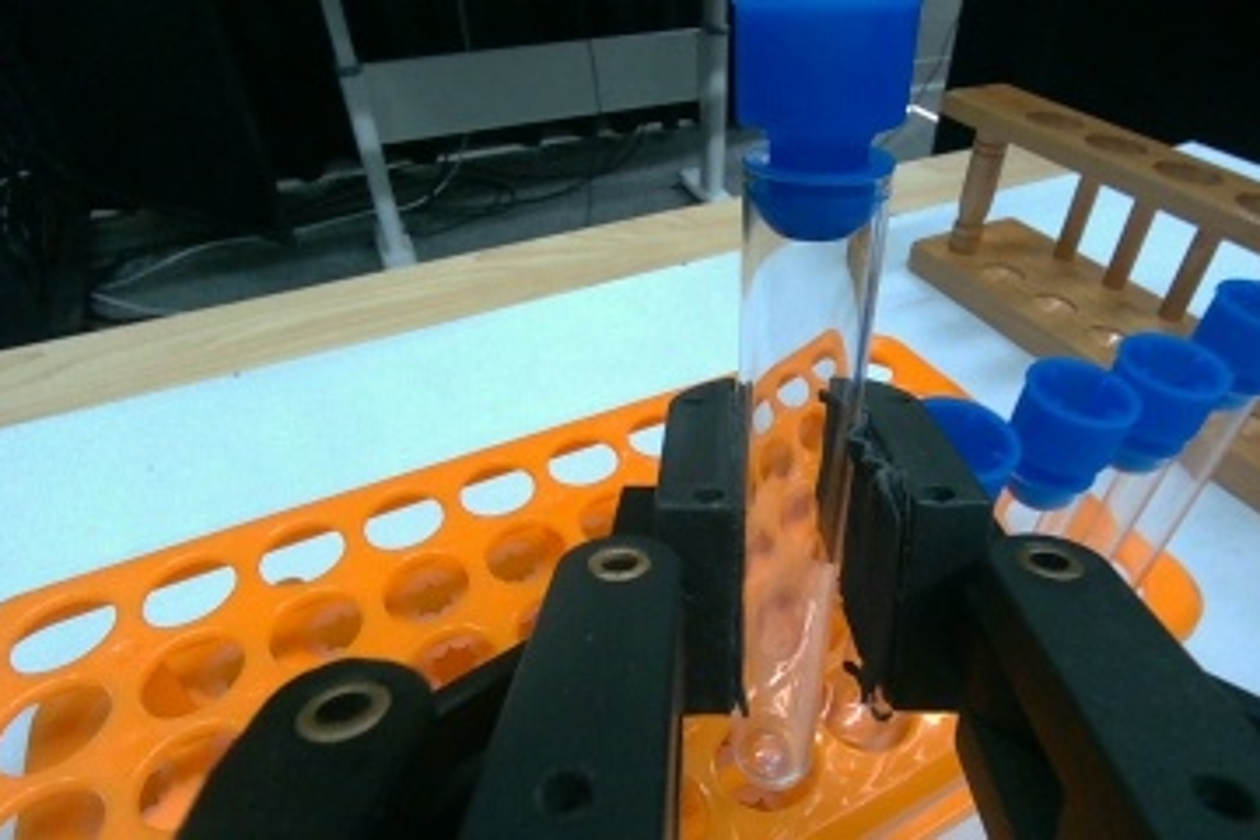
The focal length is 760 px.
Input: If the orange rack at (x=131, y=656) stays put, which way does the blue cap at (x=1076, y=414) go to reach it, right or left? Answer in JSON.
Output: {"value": "left"}
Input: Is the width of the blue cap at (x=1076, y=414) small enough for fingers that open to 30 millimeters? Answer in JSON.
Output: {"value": true}
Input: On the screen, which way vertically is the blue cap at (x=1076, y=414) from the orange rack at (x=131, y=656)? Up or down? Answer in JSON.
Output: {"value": "up"}
